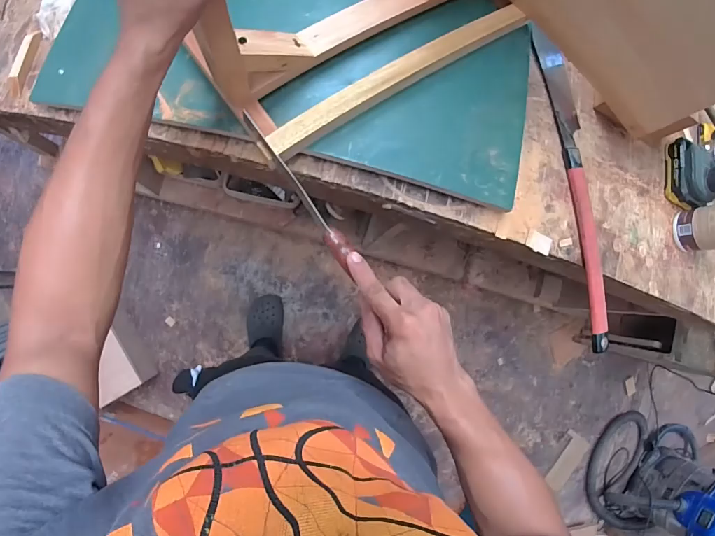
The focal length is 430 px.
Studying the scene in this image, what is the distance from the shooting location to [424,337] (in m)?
0.39

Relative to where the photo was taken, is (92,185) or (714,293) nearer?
(92,185)

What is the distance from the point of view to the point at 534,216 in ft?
1.85

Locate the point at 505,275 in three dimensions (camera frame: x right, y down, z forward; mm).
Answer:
(420, 19, 1171)

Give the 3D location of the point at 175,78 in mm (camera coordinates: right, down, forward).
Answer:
(-221, -239, 465)

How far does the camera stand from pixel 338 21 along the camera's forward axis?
45.6 centimetres

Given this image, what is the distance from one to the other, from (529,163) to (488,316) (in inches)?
37.87

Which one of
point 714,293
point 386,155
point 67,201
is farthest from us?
point 714,293

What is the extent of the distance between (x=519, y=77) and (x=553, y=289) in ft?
2.68

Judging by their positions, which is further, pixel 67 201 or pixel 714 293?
pixel 714 293

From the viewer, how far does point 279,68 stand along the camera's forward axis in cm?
42.7

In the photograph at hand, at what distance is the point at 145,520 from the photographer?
0.569 feet

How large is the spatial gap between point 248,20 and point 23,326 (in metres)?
0.47

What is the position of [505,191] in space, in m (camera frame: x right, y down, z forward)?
(0.187, -0.096, 0.518)

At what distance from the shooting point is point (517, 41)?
52.5cm

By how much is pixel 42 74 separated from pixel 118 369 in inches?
35.05

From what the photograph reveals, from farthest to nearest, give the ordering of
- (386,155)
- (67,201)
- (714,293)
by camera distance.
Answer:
1. (714,293)
2. (386,155)
3. (67,201)

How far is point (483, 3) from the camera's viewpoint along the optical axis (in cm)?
51.9

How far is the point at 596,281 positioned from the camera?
1.830ft

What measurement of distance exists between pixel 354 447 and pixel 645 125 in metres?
0.56

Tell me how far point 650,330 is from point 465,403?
4.610ft

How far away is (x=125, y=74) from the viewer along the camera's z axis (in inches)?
8.48
